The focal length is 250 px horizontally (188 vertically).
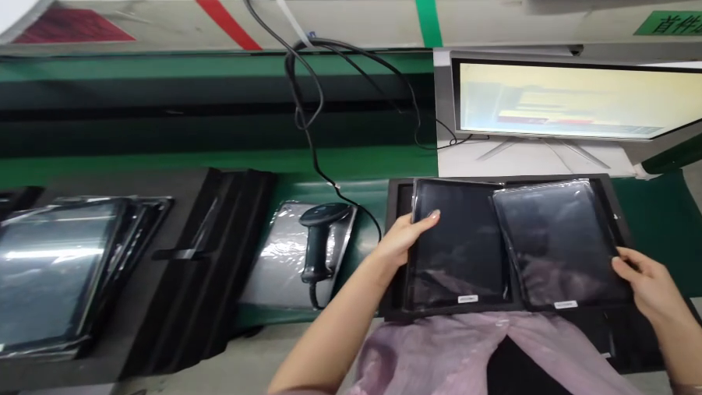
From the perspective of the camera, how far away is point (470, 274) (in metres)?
0.520

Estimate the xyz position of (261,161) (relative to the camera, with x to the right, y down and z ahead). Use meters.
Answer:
(-0.182, -0.111, 0.673)

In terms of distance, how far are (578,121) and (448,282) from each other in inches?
19.26

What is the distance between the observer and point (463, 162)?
1.751ft

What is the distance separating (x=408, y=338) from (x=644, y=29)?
0.494 metres

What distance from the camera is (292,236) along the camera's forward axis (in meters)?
0.625

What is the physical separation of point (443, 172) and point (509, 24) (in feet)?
1.399

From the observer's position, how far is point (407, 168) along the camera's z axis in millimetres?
580

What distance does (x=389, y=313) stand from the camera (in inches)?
17.35

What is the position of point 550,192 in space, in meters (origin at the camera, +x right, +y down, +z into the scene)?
(0.302, -0.001, 0.316)

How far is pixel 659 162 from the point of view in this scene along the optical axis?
0.311 m

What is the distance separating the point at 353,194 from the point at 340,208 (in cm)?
10.4

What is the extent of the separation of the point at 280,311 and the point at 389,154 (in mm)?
443

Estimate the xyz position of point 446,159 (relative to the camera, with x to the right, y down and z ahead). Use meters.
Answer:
(0.212, -0.115, 0.556)

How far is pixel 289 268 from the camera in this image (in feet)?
1.973

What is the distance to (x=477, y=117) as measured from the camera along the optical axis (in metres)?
0.403

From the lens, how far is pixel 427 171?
57.4 centimetres

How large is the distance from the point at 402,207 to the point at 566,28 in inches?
16.55
